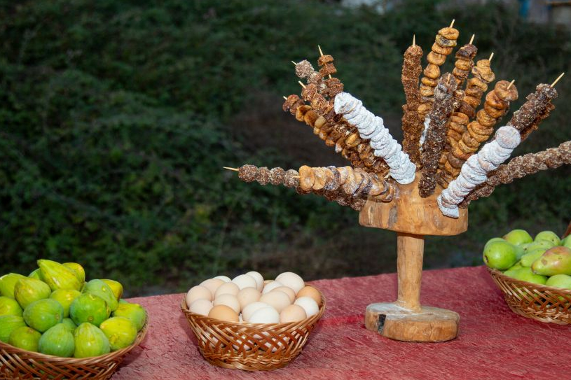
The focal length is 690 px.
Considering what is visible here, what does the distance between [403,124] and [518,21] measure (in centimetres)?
713

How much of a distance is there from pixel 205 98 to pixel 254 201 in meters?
1.39

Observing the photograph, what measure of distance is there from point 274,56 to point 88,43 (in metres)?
1.88

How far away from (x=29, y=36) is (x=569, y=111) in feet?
16.2

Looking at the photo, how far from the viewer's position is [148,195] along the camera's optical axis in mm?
5375

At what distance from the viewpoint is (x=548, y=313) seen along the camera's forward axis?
2.00 meters

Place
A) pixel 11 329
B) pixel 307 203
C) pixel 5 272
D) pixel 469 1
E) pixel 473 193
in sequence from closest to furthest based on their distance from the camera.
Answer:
pixel 11 329
pixel 473 193
pixel 5 272
pixel 307 203
pixel 469 1

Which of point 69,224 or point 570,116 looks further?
point 570,116

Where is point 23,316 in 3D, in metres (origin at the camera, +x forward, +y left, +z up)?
(1.46, 0.56, -0.27)

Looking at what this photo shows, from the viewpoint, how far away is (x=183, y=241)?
17.4 ft

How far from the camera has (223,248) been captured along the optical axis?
521 centimetres

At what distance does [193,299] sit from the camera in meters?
1.68

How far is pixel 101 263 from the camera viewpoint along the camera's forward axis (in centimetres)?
511

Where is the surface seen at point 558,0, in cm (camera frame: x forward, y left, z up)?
(1174, -465, 324)

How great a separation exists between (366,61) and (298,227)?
255cm

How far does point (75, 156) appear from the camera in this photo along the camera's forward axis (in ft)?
17.2

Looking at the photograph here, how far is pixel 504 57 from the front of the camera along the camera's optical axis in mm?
7335

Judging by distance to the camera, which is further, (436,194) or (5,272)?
(5,272)

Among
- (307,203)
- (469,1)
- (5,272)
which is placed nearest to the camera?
(5,272)

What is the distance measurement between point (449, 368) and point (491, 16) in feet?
24.0

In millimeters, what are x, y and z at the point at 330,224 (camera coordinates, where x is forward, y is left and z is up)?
(5803, -379, -296)

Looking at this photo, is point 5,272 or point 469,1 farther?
point 469,1

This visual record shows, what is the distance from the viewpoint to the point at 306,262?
5255mm
